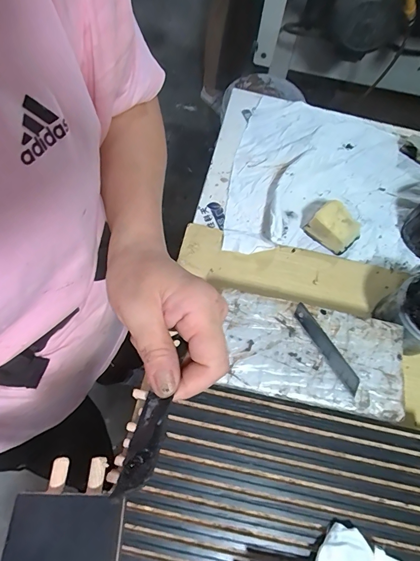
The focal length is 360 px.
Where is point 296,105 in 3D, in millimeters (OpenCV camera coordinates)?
(141, -286, 589)

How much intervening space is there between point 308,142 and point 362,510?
473 millimetres

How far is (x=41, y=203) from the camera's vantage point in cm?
23.0

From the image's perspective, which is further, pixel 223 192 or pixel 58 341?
pixel 223 192

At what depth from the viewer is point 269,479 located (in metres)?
0.33

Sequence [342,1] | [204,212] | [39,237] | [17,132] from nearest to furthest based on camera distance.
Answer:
[17,132]
[39,237]
[204,212]
[342,1]

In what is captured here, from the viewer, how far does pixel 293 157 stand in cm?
54.5

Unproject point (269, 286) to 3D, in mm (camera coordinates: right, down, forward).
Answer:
(76, 8, 462)

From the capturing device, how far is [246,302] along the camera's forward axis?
1.261 ft

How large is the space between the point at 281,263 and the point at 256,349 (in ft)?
0.49

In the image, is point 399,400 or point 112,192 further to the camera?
point 399,400

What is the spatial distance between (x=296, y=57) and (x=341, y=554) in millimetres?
1513

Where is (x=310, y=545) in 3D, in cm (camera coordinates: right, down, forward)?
(8.7, 23.1, 31.4)

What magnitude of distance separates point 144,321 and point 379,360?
266mm

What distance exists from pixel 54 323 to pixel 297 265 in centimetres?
30.3

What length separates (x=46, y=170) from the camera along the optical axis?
0.733 feet

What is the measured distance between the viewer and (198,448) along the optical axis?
1.109ft

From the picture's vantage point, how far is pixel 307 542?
0.32 m

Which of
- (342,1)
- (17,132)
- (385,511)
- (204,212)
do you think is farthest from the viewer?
(342,1)

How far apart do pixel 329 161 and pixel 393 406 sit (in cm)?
36.2

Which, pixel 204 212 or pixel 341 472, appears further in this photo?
pixel 204 212

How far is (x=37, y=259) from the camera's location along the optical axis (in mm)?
250

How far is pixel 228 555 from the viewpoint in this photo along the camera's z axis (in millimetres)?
308
